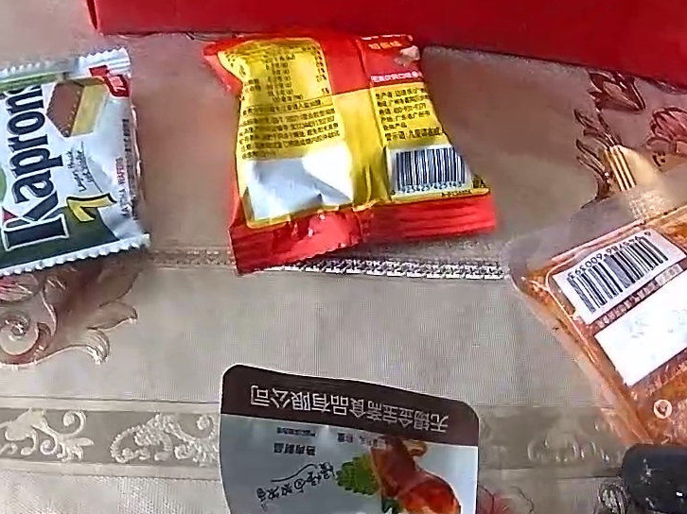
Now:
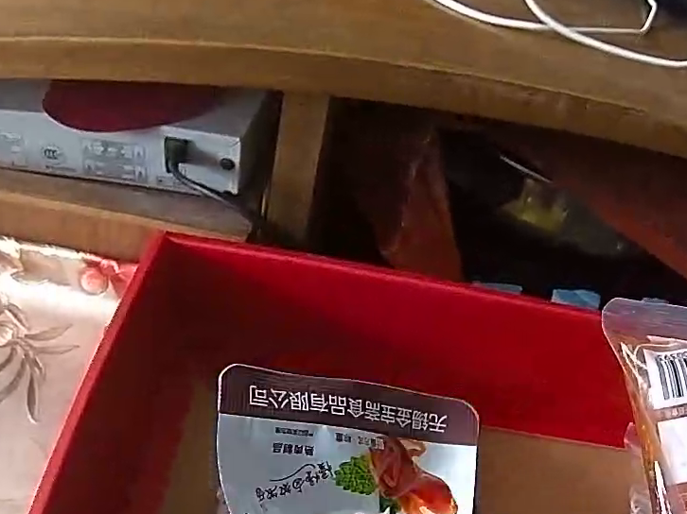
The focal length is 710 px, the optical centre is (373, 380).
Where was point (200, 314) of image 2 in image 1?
out of view
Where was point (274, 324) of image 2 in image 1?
out of view
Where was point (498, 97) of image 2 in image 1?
out of view
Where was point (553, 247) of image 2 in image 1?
out of view
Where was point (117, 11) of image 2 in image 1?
out of view
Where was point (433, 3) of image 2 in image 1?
out of view
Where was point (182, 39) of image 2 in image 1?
out of view
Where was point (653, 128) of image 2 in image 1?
out of view
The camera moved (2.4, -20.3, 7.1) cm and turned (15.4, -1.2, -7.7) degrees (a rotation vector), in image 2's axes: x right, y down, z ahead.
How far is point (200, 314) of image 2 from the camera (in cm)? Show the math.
Same point in image 1: out of view, so can't triangulate
Depth by eye: about 27.3 cm
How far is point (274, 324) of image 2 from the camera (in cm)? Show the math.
Same point in image 1: out of view, so can't triangulate
Depth by eye: about 27.6 cm
